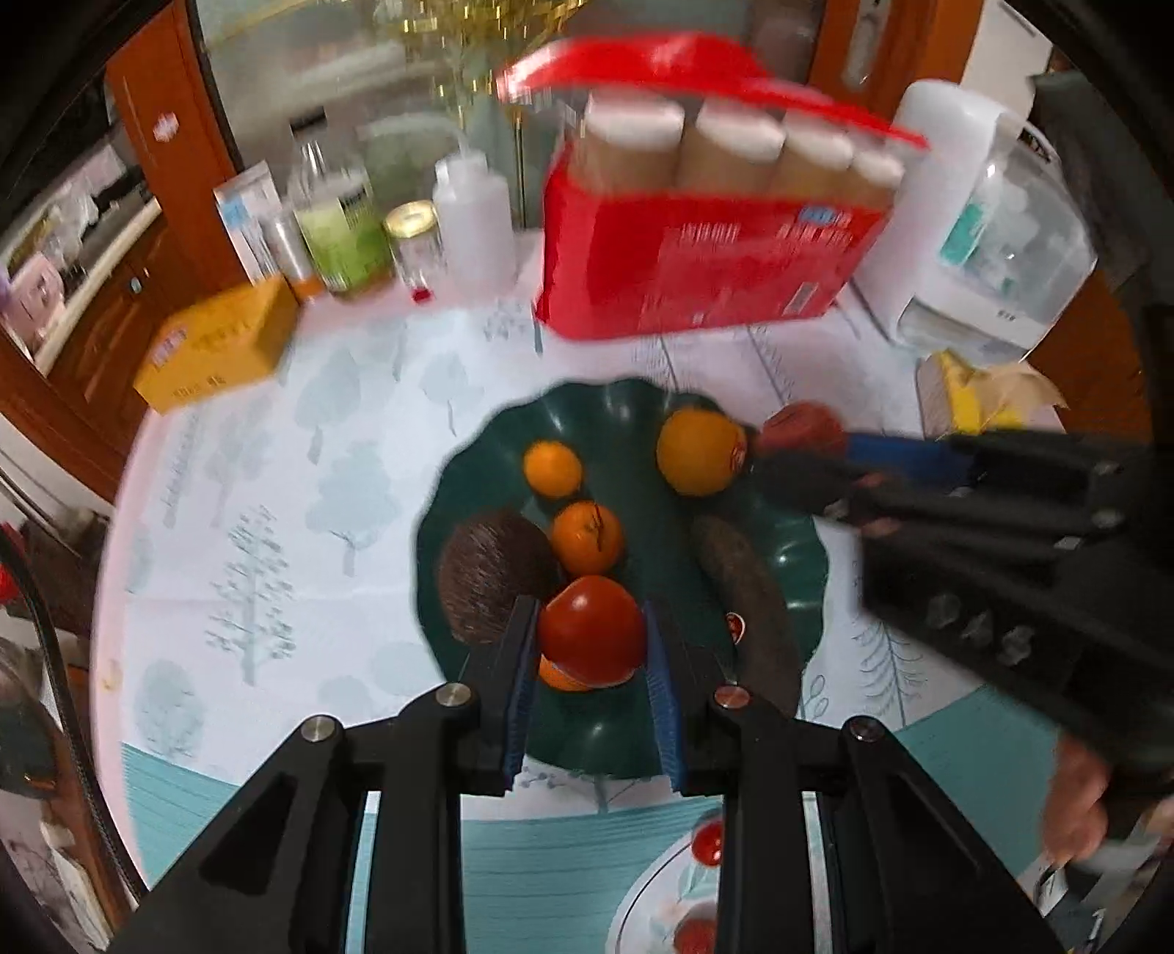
Between saying the yellow box at (230, 339) is on the photo's right and saying it is on the photo's left, which is the mistake, the second or the first?
a: the first b: the second
=> a
If a printed copy of the photo were rotated by 180 degrees once, where would the yellow box at (230, 339) be, right or left?
a: left b: right
=> b
